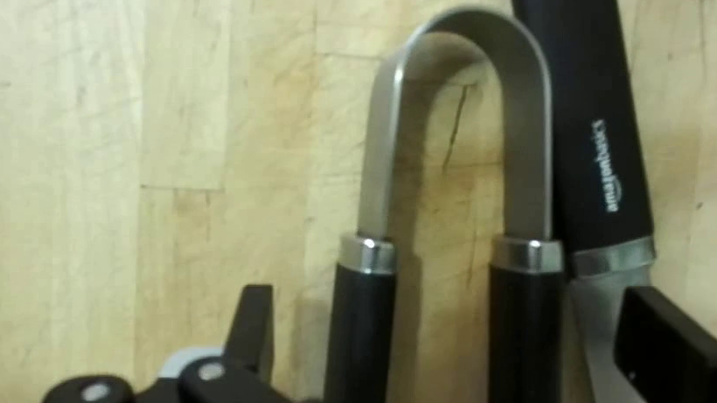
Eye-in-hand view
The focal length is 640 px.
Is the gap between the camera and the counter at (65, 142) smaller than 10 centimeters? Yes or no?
No
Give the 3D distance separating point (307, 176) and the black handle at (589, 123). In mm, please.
I get 78 millimeters.
